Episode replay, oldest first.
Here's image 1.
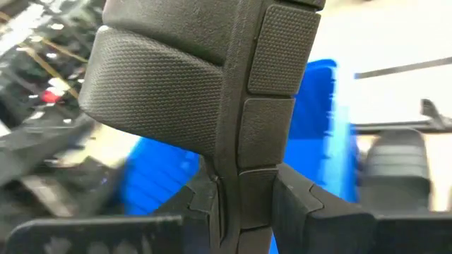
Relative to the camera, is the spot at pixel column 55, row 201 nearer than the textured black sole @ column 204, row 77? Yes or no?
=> no
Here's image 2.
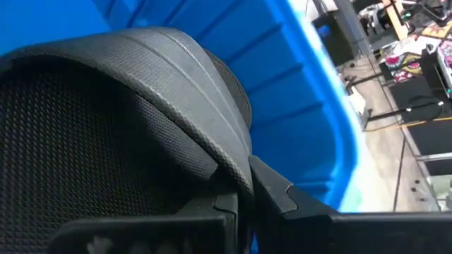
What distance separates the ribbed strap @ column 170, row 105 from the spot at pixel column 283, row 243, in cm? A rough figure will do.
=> That's roughly 5 cm.
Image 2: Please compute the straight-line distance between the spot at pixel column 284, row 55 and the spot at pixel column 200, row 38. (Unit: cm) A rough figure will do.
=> ~8 cm
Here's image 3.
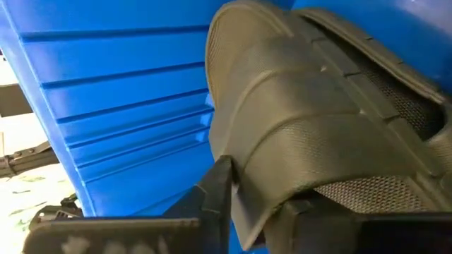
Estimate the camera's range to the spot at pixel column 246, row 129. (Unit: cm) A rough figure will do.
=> The depth is 10 cm.
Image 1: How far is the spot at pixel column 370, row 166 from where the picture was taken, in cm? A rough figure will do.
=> Approximately 37 cm.
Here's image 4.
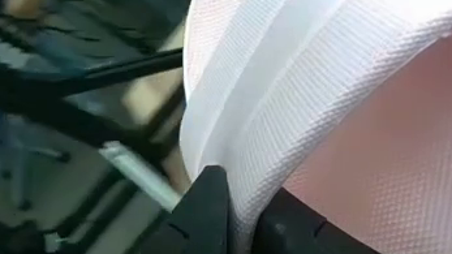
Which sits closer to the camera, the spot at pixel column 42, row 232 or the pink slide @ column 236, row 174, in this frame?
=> Pretty sure it's the pink slide @ column 236, row 174.
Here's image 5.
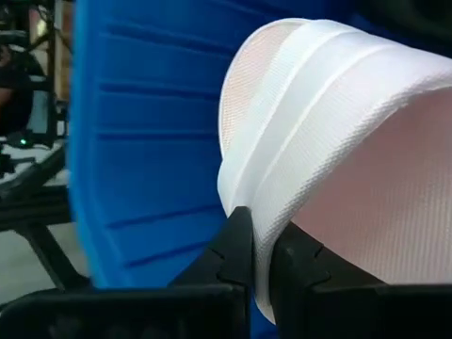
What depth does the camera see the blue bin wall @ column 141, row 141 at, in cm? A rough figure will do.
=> The camera is 21 cm from the blue bin wall @ column 141, row 141.
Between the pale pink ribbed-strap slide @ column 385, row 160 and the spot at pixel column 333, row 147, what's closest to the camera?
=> I'd say the spot at pixel column 333, row 147.
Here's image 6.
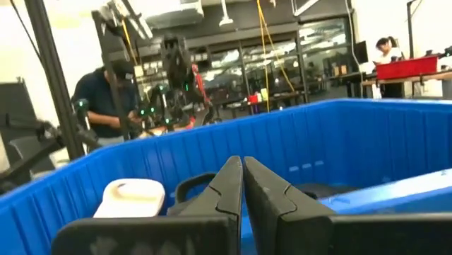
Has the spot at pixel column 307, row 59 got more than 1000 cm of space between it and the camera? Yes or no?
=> no
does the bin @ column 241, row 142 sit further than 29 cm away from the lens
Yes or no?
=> yes
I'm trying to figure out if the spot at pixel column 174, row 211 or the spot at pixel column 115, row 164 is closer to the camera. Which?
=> The spot at pixel column 174, row 211, I think.
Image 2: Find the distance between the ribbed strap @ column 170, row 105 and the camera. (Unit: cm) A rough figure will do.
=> 7 cm, roughly.
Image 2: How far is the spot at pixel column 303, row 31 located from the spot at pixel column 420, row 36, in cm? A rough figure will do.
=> I'd say 308 cm.
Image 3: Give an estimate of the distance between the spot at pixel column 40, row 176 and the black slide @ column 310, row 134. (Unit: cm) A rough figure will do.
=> About 296 cm.
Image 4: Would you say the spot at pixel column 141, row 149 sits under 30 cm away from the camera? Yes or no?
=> no
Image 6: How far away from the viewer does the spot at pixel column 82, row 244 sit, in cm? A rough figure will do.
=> Around 3 cm.
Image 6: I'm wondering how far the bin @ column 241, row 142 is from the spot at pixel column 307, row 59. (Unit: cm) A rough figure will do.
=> The distance is about 502 cm.
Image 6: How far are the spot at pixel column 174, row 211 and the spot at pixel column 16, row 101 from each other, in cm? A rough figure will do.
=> Best guess: 352 cm.
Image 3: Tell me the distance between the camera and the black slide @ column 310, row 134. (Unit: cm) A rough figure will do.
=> The black slide @ column 310, row 134 sits about 8 cm away.
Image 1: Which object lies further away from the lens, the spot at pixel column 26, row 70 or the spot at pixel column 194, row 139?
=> The more distant is the spot at pixel column 26, row 70.
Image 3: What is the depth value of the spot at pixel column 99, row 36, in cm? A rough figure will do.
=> I'd estimate 14 cm.
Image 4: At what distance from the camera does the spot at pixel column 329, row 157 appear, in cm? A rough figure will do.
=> I'd say 14 cm.
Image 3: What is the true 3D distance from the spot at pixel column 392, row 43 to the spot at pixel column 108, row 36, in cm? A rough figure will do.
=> 17 cm or so.
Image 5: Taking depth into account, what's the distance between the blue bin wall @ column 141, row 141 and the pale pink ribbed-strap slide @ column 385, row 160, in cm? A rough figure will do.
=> Approximately 15 cm.
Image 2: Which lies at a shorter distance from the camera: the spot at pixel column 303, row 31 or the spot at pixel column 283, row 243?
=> It looks like the spot at pixel column 283, row 243 is nearer.
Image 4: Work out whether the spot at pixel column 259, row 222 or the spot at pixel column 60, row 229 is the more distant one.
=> It would be the spot at pixel column 60, row 229.
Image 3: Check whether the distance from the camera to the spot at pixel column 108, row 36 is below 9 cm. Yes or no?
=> no
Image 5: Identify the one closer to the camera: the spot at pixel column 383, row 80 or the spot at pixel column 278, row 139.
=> It looks like the spot at pixel column 383, row 80 is nearer.
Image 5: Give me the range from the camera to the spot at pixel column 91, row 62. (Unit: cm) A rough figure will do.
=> Approximately 18 cm.
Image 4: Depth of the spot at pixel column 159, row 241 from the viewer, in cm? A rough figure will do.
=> It's about 7 cm away.
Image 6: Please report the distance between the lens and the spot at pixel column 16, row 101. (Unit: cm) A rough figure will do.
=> Somewhere near 280 cm.
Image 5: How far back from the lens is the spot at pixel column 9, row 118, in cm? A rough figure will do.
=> Roughly 155 cm.
